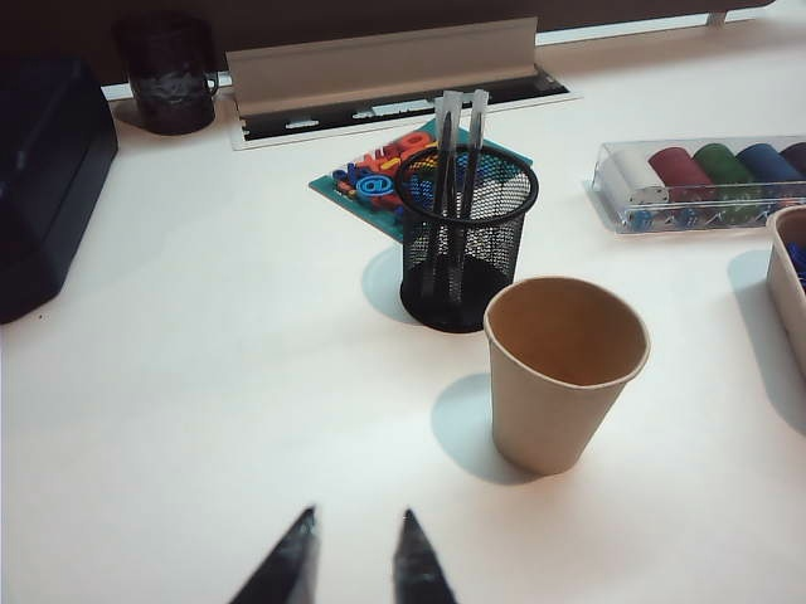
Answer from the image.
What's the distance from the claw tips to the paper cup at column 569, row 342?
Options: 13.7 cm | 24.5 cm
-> 24.5 cm
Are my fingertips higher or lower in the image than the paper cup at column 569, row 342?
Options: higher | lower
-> lower
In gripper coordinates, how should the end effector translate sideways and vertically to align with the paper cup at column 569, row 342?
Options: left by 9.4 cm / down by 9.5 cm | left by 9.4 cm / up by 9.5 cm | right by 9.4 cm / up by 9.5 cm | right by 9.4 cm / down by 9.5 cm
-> right by 9.4 cm / down by 9.5 cm
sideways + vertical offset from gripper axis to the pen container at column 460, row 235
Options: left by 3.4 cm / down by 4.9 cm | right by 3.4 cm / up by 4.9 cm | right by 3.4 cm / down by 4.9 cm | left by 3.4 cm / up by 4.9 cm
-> right by 3.4 cm / down by 4.9 cm
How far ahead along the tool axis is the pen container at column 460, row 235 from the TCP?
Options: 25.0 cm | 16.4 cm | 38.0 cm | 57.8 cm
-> 25.0 cm
